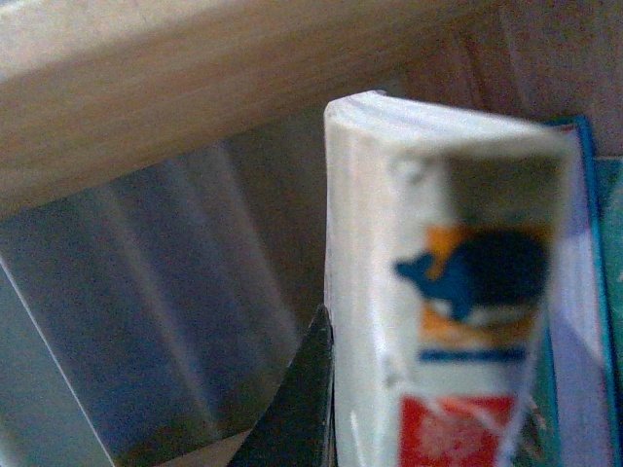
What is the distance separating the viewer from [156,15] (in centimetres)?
8.7

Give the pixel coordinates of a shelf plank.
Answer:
(196, 88)

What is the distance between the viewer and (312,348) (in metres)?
0.079

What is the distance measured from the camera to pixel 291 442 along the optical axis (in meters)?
0.061

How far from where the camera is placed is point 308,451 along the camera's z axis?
0.060 meters

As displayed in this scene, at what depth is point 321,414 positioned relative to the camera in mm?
66

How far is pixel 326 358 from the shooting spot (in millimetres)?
78

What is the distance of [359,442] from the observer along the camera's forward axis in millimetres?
80

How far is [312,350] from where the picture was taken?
7.9cm
